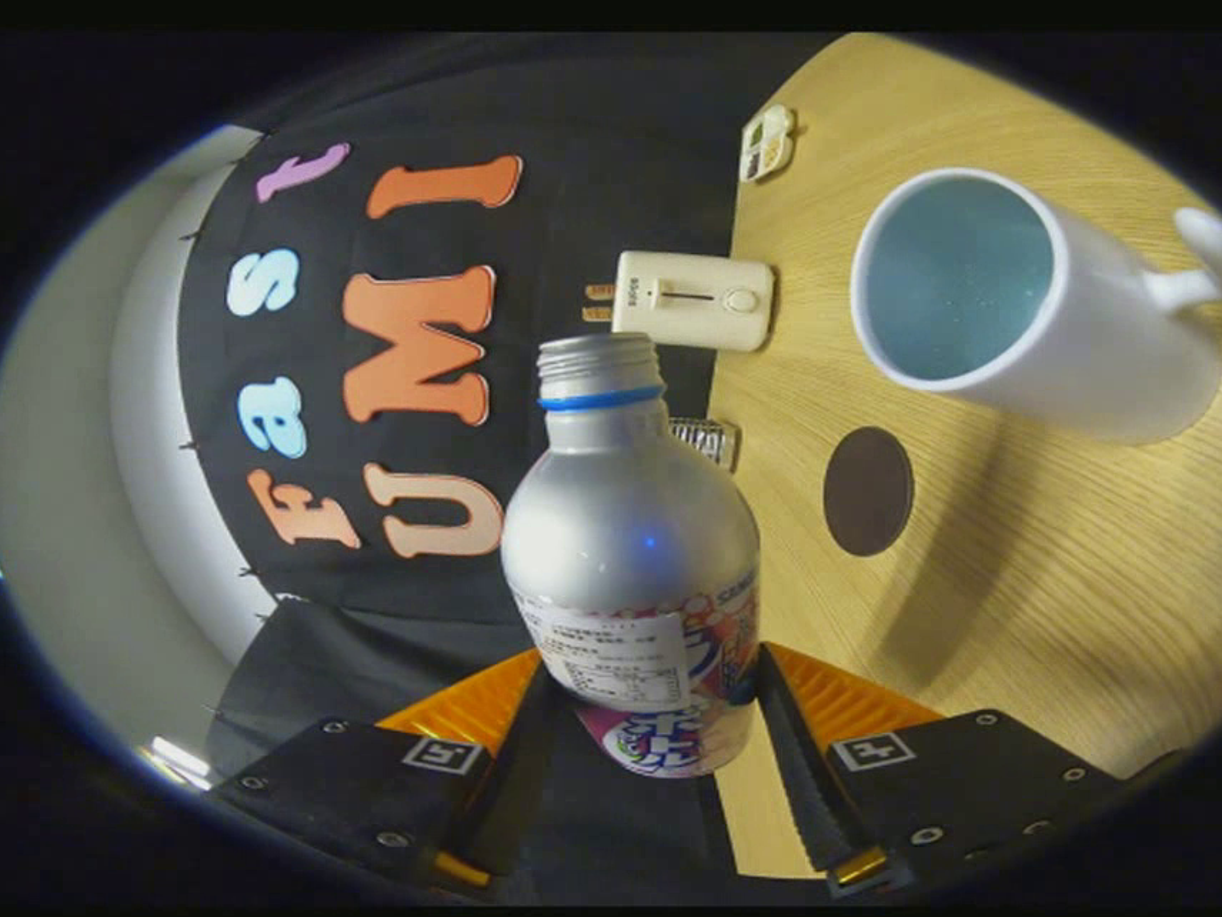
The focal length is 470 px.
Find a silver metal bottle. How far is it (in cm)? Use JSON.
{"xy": [627, 527], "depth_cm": 9.6}
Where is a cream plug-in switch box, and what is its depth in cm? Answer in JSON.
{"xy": [700, 300], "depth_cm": 41.0}
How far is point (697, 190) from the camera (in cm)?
62.6
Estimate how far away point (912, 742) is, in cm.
6.8
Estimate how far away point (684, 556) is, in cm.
9.7
